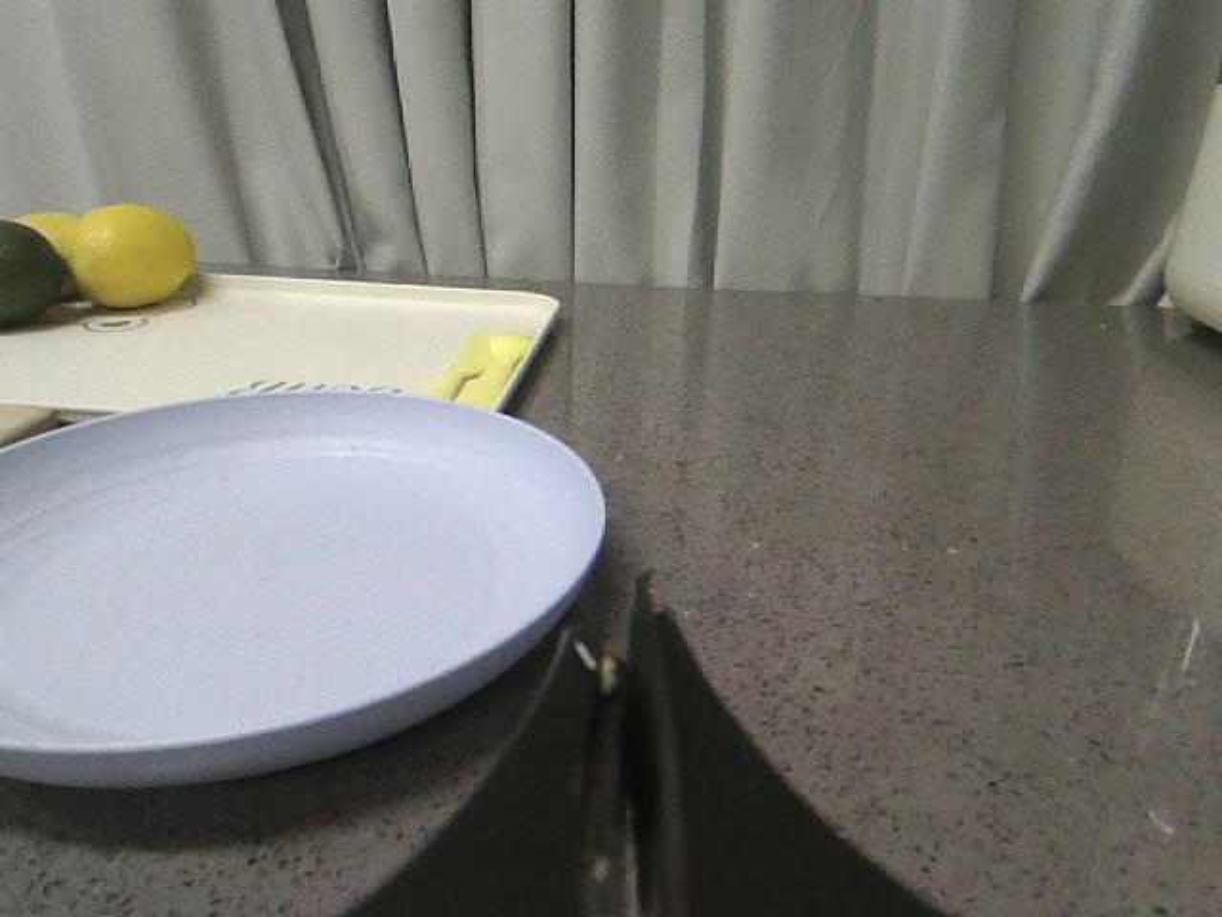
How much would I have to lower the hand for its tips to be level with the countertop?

The drop is 9.6 cm.

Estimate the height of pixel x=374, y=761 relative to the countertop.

It's 0.0 cm up.

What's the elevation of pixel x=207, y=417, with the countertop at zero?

It's 2.6 cm up.

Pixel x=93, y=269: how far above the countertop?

It's 3.7 cm up.

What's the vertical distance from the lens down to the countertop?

It's 17.0 cm up.

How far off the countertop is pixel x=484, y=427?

It's 2.8 cm up.

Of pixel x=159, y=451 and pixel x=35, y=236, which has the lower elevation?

It's pixel x=159, y=451.

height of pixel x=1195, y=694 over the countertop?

Its height is 0.0 cm.

